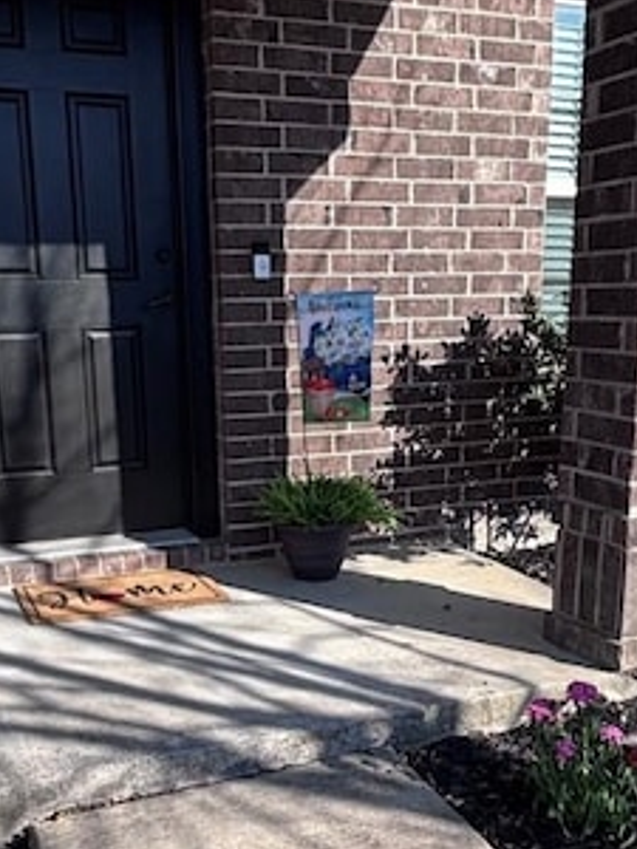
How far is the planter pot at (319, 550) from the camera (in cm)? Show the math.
Edges: (279, 545), (349, 545)
Actual span ≈ 26.2 cm
Apparent span = 349 - 279 = 70 px
Focal length ≈ 1070 px
Depth = focal length * actual span / apparent span = 1070 * 26.2 / 70 = 400.5 cm
